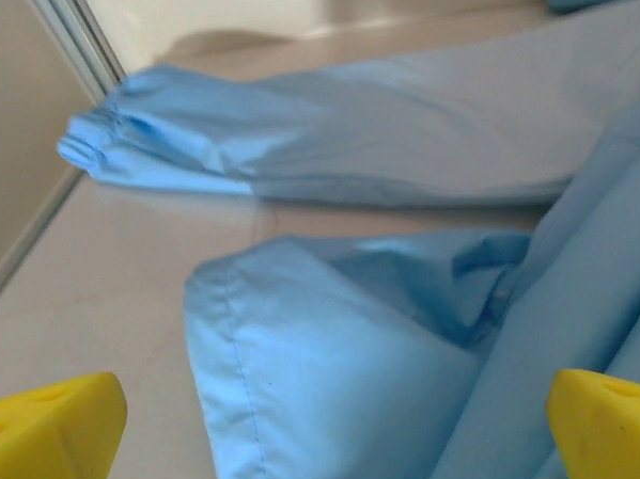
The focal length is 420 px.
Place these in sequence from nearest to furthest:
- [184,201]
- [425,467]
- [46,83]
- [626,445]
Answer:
1. [626,445]
2. [425,467]
3. [184,201]
4. [46,83]

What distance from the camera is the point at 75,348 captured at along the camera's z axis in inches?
9.18

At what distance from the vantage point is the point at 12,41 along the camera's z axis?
1.282 feet

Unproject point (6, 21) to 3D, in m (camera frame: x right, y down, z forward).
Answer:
(-0.288, -0.201, 0.388)

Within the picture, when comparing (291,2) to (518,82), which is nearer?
(518,82)

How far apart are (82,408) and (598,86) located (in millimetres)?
331

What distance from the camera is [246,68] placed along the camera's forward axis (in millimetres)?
441

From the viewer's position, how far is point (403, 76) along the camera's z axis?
36.3 cm

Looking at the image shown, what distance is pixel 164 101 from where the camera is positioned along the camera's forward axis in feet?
1.087

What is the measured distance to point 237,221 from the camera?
28.0cm

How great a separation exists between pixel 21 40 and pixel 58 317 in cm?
30.9

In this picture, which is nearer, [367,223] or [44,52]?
[367,223]

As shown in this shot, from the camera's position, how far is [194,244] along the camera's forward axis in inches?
10.76

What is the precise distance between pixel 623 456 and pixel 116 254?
0.930 ft

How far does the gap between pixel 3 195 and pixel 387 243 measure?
34.9cm

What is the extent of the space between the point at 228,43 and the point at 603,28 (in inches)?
14.54

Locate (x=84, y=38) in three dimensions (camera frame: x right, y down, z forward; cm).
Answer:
(-26.1, -22.3, 46.4)

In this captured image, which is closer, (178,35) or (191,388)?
(191,388)

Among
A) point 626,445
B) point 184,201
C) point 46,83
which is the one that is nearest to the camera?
point 626,445

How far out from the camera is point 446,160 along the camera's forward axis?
264mm

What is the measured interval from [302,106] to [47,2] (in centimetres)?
30.4

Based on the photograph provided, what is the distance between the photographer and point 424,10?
443mm

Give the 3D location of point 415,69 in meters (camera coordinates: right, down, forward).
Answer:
(0.084, -0.149, 0.366)
